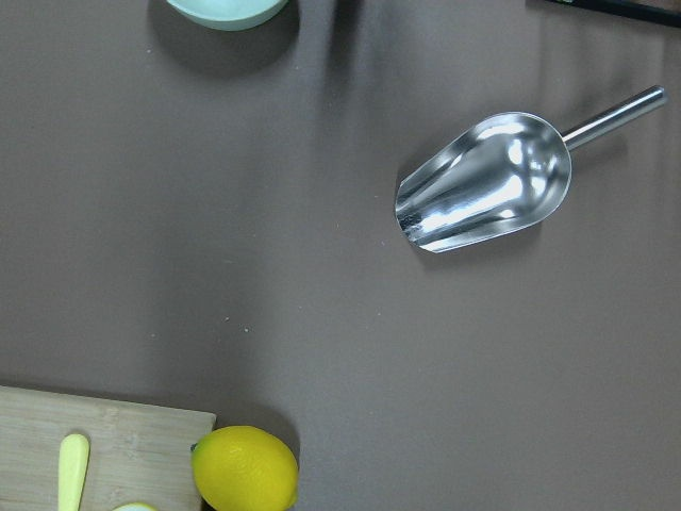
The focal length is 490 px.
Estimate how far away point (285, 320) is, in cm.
43.2
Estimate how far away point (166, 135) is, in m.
0.434
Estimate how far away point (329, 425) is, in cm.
42.9
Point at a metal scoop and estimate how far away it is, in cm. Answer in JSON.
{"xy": [500, 178], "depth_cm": 42.2}
